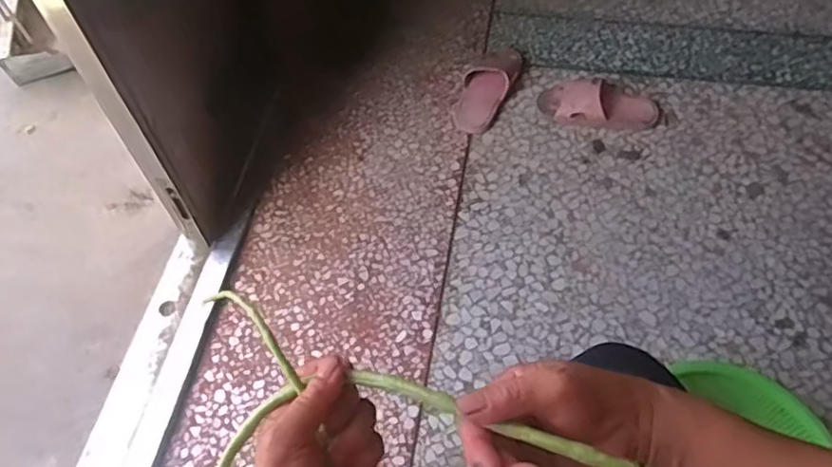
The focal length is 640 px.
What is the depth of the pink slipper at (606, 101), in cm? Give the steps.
Edge pixels: (537, 98), (660, 113)
Actual size across the line of sight ≈ 22.2 cm
Size in the image = √((660 - 537)² + (113 - 98)²) = 124 px
Depth = focal length × actual size / size in the image = 640 × 22.2 / 124 = 114.6 cm
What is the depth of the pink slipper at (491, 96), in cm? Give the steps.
Edge pixels: (508, 47), (460, 130)
Actual size across the line of sight ≈ 17.7 cm
Size in the image = √((508 - 460)² + (130 - 47)²) = 96 px
Depth = focal length × actual size / size in the image = 640 × 17.7 / 96 = 118.0 cm
